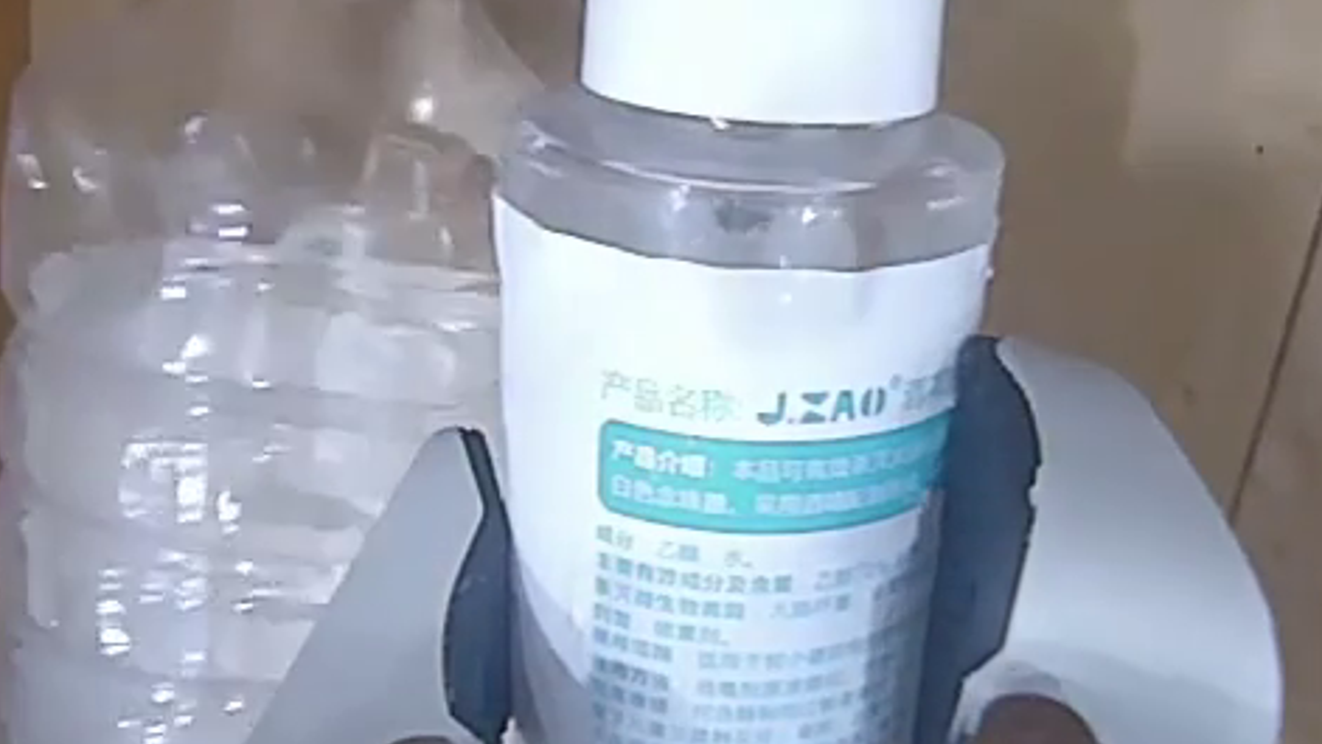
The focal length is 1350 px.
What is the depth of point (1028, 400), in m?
0.101
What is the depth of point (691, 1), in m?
0.088
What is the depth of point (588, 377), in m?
0.095
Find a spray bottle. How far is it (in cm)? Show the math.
Pixel: (748, 231)
Endpoints: (499, 199), (987, 272)
Span in pixels = √((987 − 499)² + (272 − 199)²) = 493 px
Physical span ≈ 3.5 cm
Depth = focal length × physical span / span in pixels = 1350 × 3.5 / 493 = 9.6 cm
